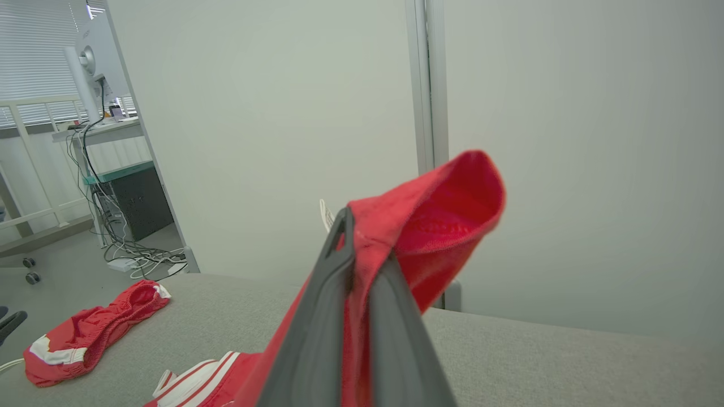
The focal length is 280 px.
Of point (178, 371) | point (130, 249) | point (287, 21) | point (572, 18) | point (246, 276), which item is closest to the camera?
point (178, 371)

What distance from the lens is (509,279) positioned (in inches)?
25.02

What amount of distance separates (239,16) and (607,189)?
0.90 metres

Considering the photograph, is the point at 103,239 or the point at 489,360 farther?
the point at 103,239

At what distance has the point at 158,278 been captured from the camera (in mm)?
1425

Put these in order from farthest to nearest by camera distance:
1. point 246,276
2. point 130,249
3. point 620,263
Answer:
point 130,249, point 246,276, point 620,263

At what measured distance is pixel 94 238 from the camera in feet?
7.28

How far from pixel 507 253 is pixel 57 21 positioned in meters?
3.73

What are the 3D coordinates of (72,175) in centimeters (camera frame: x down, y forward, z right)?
(-23.0, 242.9, -263.4)

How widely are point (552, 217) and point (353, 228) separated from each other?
60.9 centimetres

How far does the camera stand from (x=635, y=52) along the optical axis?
1.385 ft

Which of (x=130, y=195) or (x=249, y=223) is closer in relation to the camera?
(x=249, y=223)

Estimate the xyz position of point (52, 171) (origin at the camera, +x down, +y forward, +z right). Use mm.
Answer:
(-257, 2323, -2725)

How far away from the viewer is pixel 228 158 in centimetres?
86.9

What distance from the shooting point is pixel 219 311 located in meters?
0.50

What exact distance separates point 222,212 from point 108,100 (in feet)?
3.81

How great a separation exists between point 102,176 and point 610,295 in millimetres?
2525

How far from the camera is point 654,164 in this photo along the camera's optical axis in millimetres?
457

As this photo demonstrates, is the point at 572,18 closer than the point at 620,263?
Yes

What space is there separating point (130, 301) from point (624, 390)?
756 mm

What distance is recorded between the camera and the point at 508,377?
30.9cm

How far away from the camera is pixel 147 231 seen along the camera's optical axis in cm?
204.4

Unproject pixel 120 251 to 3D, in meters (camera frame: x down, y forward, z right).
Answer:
(0.352, 1.870, -1.660)
